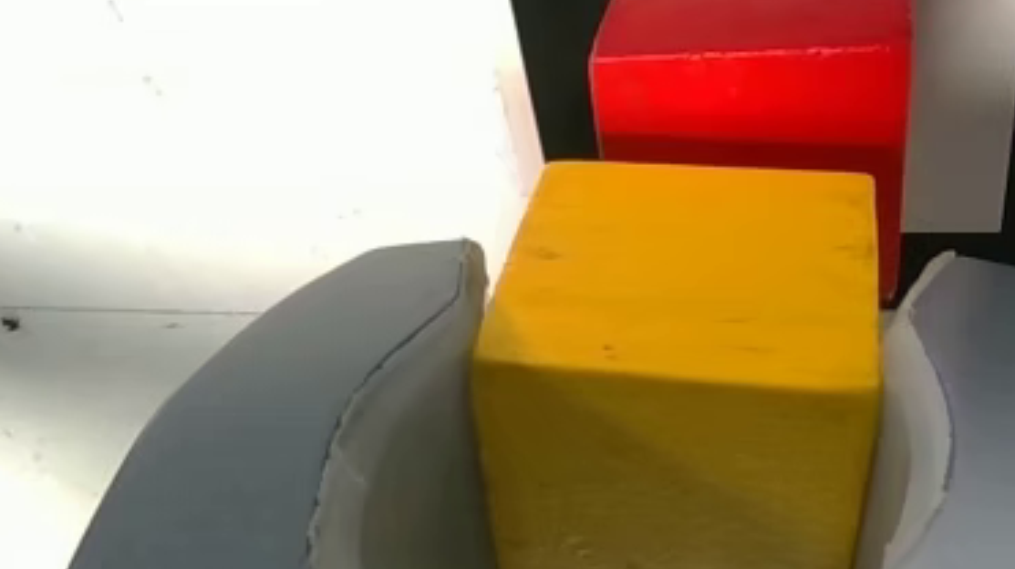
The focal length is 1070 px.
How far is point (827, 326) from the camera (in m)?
0.10
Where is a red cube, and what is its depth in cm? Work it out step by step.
Pixel: (759, 25)
Edge pixels: (593, 82), (909, 106)
Size in the image = sqrt((909 - 593)**2 + (106 - 82)**2) = 317 px
Real size ~ 3.9 cm
Depth = focal length * real size / size in the image = 1070 * 3.9 / 317 = 13.2 cm
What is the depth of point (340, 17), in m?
0.19
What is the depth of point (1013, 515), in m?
0.07
